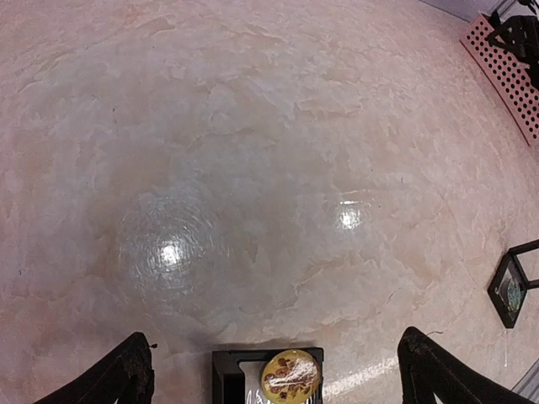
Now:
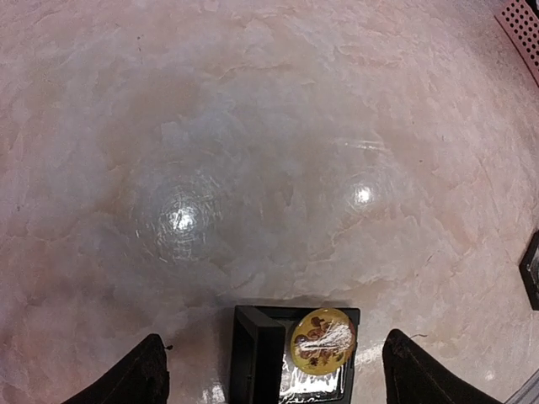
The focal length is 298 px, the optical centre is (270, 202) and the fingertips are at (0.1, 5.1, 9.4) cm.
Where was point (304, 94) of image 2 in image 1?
[265, 156]
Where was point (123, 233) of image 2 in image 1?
[113, 293]
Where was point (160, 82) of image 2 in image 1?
[135, 155]
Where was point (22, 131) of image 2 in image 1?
[16, 201]
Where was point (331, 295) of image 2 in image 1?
[297, 337]
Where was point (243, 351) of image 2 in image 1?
[218, 392]
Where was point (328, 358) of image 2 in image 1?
[296, 391]
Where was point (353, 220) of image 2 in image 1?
[314, 269]
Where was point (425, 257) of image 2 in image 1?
[386, 296]
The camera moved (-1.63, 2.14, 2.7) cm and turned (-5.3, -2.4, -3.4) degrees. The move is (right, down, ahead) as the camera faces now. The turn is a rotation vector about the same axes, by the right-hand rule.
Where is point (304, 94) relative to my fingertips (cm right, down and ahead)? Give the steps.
In image 1: (265, 156)
Lens distortion: too large to triangulate
Depth by eye: about 21.5 cm
Right of the camera: about 2.6 cm
Down from the camera: about -8.2 cm
Offset = (right, down, depth) - fingertips = (2.6, -8.2, 21.5) - (0.1, 5.1, 9.4) = (2.5, -13.3, 12.1) cm
If I closed now, would that point be between the fingertips? no
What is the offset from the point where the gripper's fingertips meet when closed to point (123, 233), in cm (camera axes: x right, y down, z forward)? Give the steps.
In image 1: (113, 293)
Lens distortion: too large to triangulate
Depth by eye: about 16.3 cm
Right of the camera: about -8.8 cm
Down from the camera: about 1.8 cm
Offset = (right, down, depth) - fingertips = (-8.8, 1.8, 16.3) - (0.1, 5.1, 9.4) = (-8.9, -3.3, 6.9) cm
If I closed now, would that point be between the fingertips? no
